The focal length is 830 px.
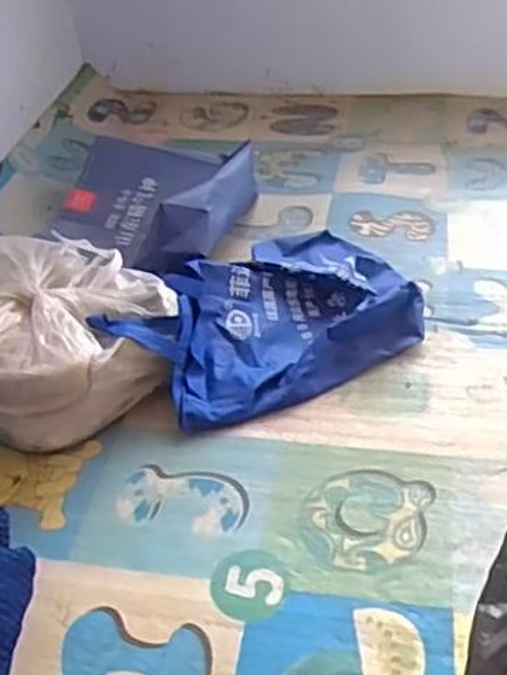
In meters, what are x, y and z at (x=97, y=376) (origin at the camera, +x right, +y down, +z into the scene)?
(-0.186, 0.047, 0.990)

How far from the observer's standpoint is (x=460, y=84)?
1.87 meters

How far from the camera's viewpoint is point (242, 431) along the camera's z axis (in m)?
1.02

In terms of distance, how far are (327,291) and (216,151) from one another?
0.54 meters

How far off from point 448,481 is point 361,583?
0.567 ft

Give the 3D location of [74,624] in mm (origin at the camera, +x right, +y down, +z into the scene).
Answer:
(-178, 286, 829)

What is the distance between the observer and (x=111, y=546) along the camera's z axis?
2.981 ft

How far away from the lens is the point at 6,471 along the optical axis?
1.00 m

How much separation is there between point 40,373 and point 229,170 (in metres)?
0.54

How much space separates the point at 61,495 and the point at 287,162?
862 millimetres

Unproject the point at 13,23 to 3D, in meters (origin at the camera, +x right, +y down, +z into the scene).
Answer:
(-0.460, -0.603, 1.581)

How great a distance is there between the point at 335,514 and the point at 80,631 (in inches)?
11.53

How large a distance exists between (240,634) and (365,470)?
0.824 ft

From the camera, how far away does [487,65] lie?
6.042 ft

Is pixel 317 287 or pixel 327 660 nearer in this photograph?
pixel 327 660

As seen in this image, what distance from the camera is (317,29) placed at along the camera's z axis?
5.877 ft

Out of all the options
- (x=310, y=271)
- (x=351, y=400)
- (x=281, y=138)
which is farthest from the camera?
(x=281, y=138)

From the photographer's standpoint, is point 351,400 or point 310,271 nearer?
point 351,400

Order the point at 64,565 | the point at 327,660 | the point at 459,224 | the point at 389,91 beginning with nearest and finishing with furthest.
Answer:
1. the point at 327,660
2. the point at 64,565
3. the point at 459,224
4. the point at 389,91

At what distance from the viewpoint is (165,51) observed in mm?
1826

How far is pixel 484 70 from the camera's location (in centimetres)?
184.6

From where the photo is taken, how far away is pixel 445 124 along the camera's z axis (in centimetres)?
170.9

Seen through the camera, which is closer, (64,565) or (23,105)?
(64,565)
